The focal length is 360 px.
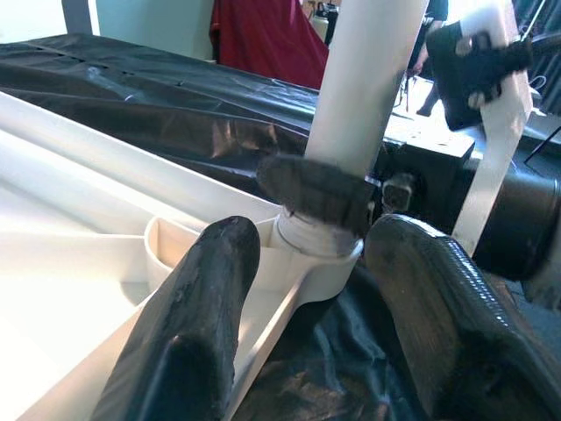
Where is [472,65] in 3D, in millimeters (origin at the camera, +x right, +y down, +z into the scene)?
(69, -52, 128)

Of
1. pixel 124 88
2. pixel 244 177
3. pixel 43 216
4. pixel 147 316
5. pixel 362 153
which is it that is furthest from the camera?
pixel 124 88

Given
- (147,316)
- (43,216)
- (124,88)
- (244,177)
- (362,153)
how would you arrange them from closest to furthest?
(147,316), (362,153), (43,216), (244,177), (124,88)

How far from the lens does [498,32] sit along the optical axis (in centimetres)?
12.1

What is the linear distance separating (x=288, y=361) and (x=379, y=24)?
15.3 centimetres

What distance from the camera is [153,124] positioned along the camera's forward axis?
340 mm

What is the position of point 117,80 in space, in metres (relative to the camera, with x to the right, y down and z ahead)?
(-0.216, -0.159, 0.435)

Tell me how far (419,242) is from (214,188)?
0.515 feet

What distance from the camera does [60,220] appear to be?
211mm

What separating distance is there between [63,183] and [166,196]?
6.5cm

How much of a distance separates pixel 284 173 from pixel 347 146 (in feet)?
0.105

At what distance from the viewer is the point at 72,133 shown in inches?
9.94

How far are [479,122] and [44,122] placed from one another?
289mm

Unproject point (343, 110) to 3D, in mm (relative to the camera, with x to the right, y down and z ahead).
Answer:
(25, -43, 157)

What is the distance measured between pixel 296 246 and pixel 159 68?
45.4 cm

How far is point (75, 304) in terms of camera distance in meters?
0.159

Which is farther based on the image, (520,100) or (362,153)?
(362,153)

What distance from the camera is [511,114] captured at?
0.129 m

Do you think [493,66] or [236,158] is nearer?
[493,66]

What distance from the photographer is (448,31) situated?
129 mm

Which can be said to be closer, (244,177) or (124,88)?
(244,177)

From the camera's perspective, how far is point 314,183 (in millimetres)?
161

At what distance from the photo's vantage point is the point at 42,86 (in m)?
0.375
